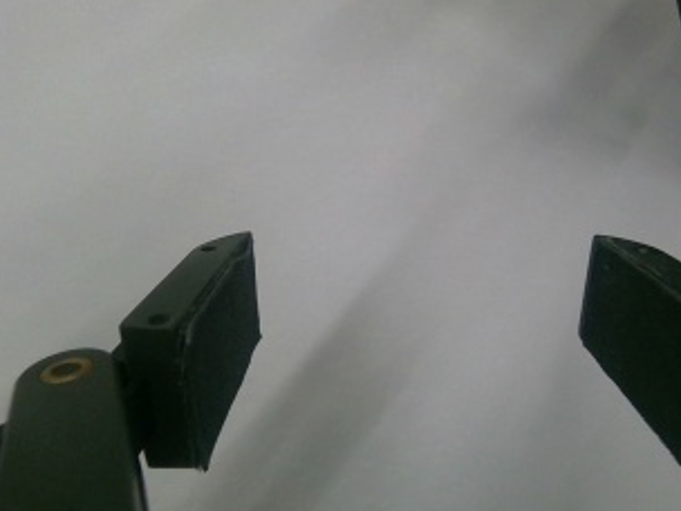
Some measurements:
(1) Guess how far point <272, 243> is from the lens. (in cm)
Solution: 16.7 centimeters
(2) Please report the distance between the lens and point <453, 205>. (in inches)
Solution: 7.0 inches
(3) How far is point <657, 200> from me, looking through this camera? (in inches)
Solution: 7.2 inches
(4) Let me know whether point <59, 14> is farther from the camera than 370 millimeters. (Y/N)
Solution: N
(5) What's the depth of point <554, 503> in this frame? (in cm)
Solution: 13.6 centimeters
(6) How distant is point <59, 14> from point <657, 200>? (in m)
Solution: 0.256 meters
